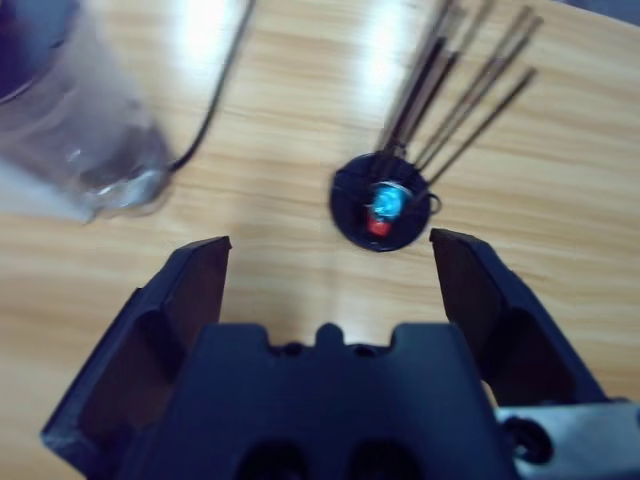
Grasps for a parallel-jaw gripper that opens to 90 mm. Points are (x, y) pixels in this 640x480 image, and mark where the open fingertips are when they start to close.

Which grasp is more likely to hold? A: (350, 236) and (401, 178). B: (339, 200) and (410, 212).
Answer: A

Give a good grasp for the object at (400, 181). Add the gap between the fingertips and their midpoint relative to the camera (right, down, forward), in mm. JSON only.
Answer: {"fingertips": [[397, 99], [416, 114]], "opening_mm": 23, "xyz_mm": [73, -137, 277]}

